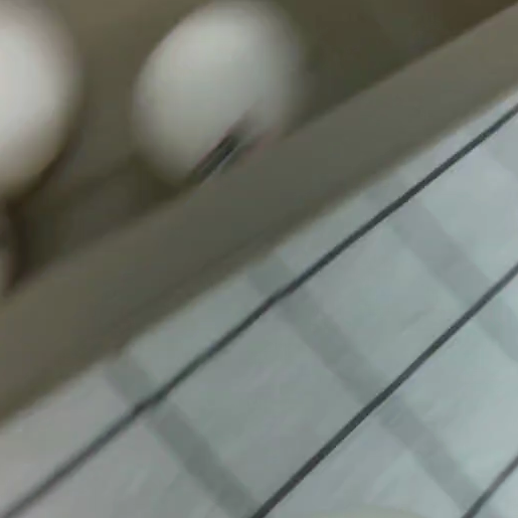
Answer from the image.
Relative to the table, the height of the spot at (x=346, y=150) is 0.09 meters.
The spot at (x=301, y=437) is 0.00 meters above the table.
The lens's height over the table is 0.21 meters.
